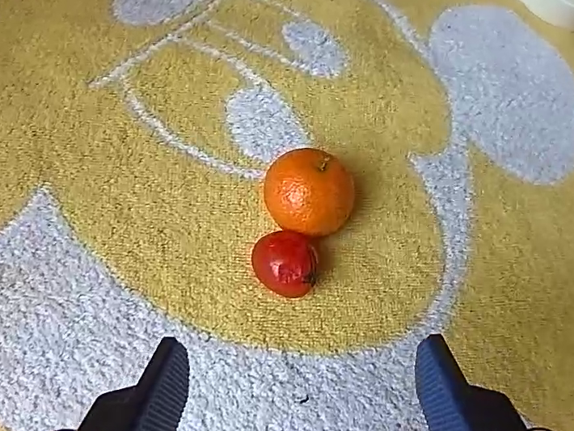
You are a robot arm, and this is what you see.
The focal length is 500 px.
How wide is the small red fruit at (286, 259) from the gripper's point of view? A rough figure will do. That'd be about 1 in.
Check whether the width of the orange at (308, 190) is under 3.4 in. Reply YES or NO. YES.
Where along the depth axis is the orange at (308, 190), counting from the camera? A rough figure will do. The depth is 8 in.
